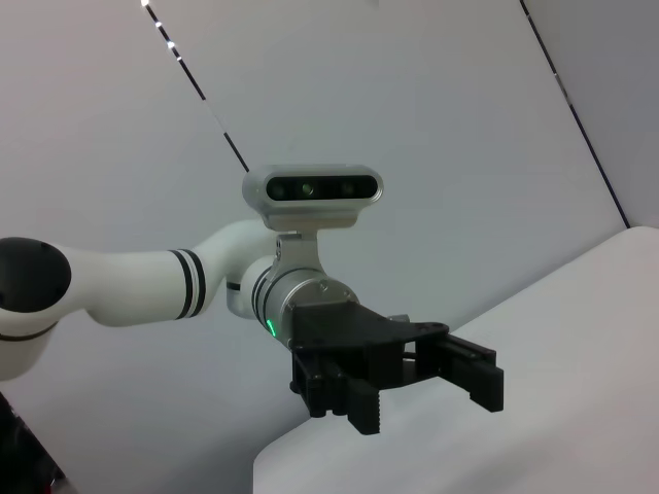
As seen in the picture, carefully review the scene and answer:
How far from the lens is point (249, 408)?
78.8cm

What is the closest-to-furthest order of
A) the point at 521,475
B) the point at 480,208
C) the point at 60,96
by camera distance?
the point at 521,475 < the point at 60,96 < the point at 480,208

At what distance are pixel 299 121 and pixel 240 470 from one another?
0.445 meters

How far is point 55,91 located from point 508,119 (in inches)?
20.48

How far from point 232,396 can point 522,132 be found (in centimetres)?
49.1

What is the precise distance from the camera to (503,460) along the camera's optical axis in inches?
21.57

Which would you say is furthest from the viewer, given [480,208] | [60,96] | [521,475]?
[480,208]

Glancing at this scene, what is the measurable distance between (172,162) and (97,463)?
14.91 inches

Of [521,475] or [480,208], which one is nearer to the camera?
[521,475]

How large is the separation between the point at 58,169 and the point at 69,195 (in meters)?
0.029

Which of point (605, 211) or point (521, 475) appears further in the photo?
point (605, 211)

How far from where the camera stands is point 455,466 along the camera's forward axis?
576mm

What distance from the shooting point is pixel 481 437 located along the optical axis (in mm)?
593

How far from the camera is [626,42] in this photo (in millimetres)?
644

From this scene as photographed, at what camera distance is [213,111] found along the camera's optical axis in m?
0.696

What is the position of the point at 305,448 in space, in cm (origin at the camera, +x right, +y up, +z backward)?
(-3.7, -24.0, -75.2)

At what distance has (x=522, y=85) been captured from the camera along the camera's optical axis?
0.773m

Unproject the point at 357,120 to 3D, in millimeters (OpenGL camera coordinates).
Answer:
(25, 151, -735)

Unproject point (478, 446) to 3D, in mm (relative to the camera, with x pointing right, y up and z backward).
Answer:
(132, -184, -585)

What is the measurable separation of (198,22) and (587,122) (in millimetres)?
482

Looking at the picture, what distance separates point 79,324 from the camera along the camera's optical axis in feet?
2.373

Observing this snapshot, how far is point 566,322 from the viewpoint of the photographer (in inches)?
27.46

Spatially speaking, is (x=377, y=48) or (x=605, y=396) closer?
(x=605, y=396)
